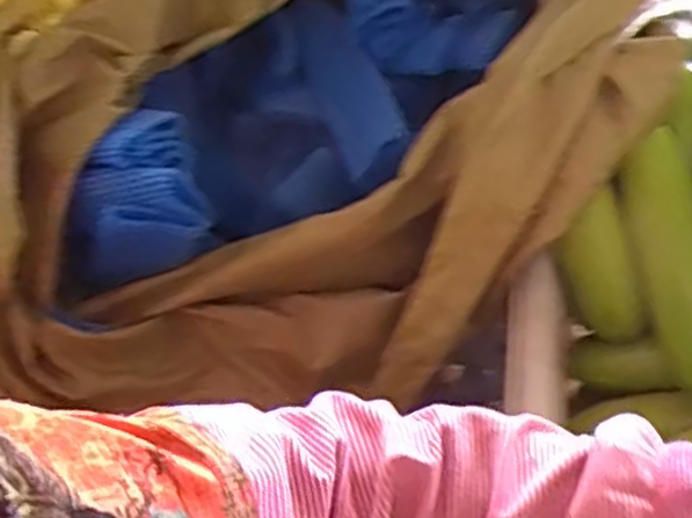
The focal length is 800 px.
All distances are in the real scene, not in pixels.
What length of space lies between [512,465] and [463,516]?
0.086 feet

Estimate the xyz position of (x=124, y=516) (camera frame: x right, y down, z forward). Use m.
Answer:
(-0.057, 0.068, 0.227)

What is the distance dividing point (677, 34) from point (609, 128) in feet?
0.248

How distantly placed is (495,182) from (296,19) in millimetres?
215

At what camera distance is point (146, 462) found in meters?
0.250

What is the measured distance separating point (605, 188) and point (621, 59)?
0.081m

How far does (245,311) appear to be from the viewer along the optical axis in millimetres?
550

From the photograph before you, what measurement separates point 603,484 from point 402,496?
72mm

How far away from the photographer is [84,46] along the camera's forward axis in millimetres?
525

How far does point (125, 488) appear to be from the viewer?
0.236 metres

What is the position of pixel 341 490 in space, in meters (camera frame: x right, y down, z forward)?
(0.000, 0.083, 0.292)

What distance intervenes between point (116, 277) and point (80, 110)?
0.351 ft

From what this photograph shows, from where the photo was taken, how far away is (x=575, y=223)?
501 millimetres

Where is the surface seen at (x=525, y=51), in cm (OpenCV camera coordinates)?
(11.2, -12.8, 48.1)

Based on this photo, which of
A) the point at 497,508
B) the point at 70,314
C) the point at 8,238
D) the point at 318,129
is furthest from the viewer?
the point at 318,129

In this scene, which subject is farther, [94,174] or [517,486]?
[94,174]

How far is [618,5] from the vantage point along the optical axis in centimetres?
47.6

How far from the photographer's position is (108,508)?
0.226 m

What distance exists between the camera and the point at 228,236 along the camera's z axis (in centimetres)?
56.3

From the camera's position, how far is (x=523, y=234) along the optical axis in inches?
19.52

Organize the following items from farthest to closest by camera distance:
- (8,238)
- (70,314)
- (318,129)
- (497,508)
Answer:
1. (318,129)
2. (70,314)
3. (8,238)
4. (497,508)

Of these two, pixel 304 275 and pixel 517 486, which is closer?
pixel 517 486
